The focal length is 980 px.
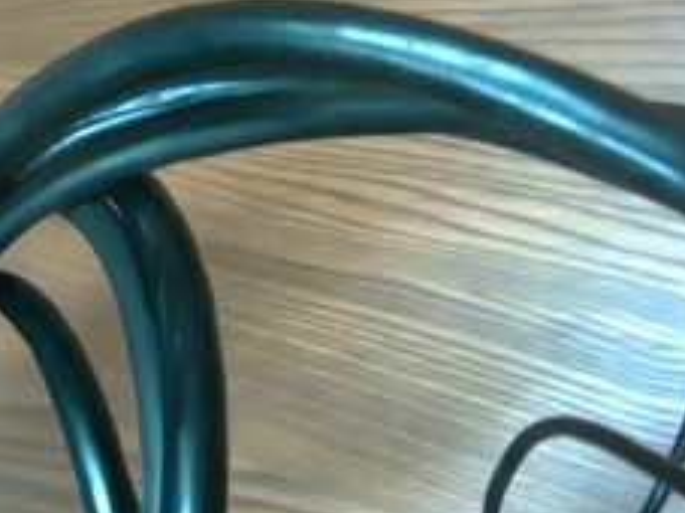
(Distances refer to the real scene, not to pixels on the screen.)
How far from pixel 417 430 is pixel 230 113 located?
324mm

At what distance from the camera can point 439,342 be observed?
40.2 cm

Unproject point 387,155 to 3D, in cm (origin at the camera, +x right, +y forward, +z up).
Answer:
(1.8, 42.8, 4.3)

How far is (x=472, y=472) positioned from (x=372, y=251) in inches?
3.88

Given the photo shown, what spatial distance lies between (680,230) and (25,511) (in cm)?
32.5

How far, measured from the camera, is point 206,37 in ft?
0.281

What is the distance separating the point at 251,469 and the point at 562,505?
0.130 meters

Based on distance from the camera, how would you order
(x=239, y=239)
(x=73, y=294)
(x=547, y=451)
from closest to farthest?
(x=547, y=451), (x=239, y=239), (x=73, y=294)

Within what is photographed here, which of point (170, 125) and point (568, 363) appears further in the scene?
point (568, 363)

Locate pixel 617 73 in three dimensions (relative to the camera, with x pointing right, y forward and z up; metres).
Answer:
(0.102, 0.395, 0.070)

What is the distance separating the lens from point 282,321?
43.4cm

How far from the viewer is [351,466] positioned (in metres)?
0.407

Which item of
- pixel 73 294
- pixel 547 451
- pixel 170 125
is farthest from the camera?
pixel 73 294

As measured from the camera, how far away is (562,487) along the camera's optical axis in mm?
373

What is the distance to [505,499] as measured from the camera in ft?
1.247

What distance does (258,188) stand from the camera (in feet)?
1.483

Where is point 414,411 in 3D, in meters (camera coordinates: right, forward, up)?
(0.027, 0.401, -0.062)

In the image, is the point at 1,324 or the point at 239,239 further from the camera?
the point at 1,324

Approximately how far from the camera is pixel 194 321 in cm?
9.2

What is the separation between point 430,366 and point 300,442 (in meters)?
0.065

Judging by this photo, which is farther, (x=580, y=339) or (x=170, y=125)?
(x=580, y=339)

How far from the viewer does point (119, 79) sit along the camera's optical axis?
0.089 m

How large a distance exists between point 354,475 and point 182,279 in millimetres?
327
